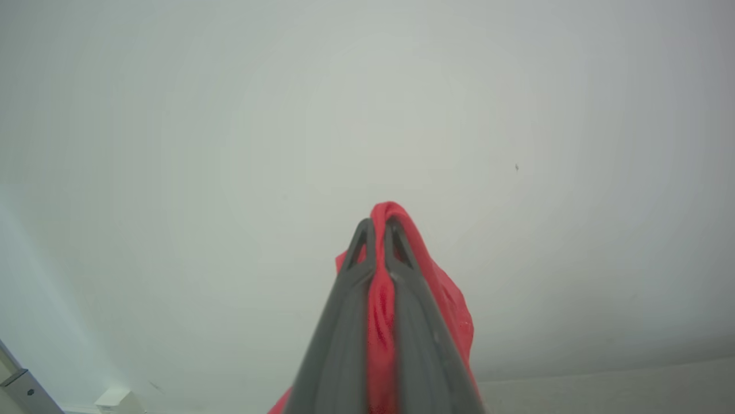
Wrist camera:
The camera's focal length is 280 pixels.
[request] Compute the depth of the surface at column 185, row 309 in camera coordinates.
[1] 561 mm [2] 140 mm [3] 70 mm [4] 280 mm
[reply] 1
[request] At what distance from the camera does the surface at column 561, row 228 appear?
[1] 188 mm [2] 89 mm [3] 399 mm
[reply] 3
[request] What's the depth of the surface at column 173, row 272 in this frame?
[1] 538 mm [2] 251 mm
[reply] 1
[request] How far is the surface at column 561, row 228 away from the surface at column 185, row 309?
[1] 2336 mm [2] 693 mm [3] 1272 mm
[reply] 2
